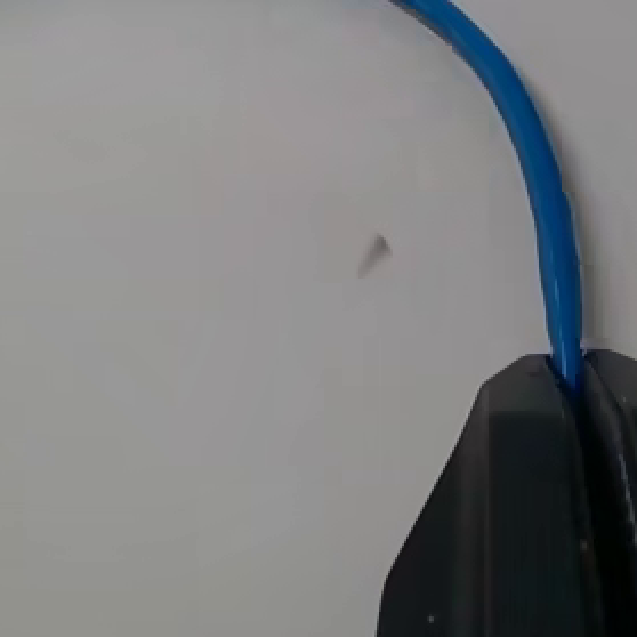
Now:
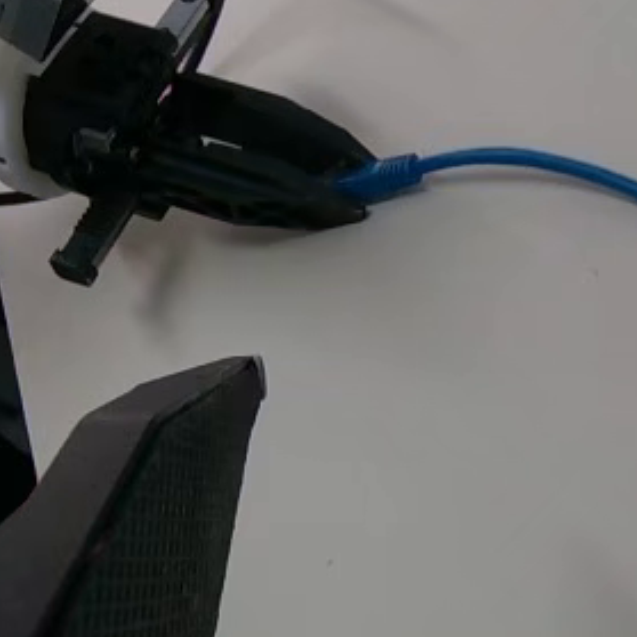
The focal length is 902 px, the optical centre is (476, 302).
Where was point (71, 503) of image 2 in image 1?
on the gripper
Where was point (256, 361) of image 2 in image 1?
on the gripper
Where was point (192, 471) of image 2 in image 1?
on the gripper
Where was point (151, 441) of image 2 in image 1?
on the gripper
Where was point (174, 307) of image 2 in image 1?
out of view
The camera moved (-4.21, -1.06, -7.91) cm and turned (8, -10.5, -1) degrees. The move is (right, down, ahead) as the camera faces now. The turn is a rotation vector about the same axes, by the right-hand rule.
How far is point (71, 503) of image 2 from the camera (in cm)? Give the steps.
Match in image 1: it moves with the camera, so can't triangulate
Depth ~ 6.6 cm
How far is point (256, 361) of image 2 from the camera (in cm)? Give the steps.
Match in image 1: it moves with the camera, so can't triangulate
Depth ~ 10.4 cm
